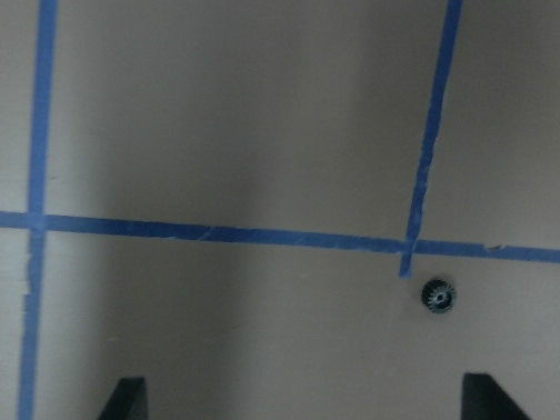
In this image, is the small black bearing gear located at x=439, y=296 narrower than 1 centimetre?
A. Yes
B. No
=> B
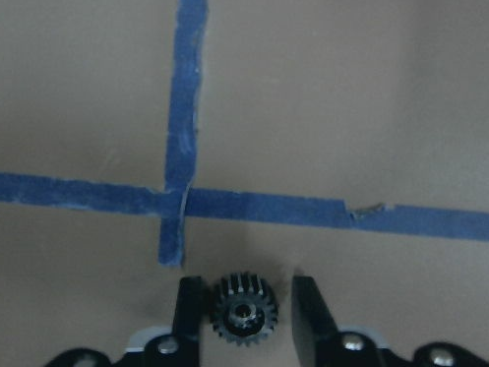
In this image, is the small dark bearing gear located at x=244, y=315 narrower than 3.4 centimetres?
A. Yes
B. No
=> A
